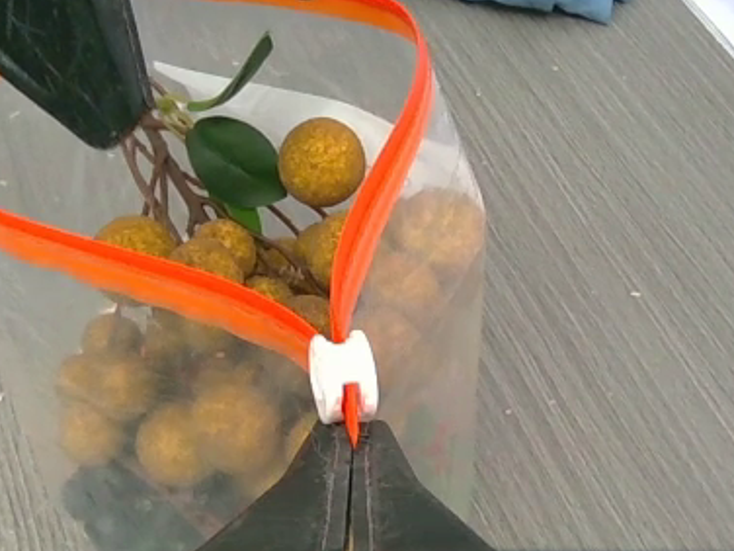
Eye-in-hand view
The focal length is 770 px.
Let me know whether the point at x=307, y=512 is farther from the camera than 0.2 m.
no
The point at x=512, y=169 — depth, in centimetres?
It's 52.2 cm away.
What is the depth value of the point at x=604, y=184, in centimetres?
I'd estimate 52.6 cm.
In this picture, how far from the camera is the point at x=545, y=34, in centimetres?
Maybe 61.1 cm.
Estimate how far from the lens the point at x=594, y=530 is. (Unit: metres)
Roughly 0.384 m from the viewpoint.
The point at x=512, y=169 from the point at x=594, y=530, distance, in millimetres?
245 mm
